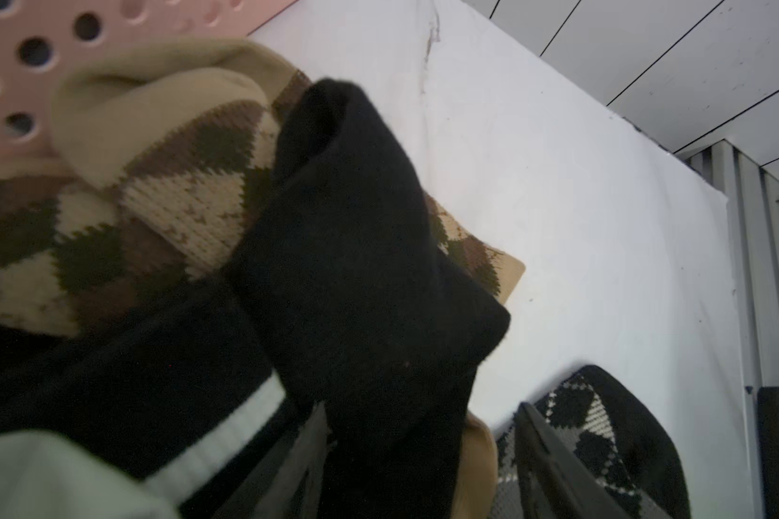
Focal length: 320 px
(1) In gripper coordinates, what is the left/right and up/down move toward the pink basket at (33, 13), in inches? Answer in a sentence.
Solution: In the gripper frame, pointing the fingers straight at the pink basket at (33, 13) calls for a shift of 3.6 in to the left and 3.9 in up.
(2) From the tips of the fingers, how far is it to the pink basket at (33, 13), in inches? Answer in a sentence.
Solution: The distance separating the pink basket at (33, 13) from the fingertips is 5.4 in.
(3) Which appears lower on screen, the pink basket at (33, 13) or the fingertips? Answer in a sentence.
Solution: The fingertips are lower in the image.
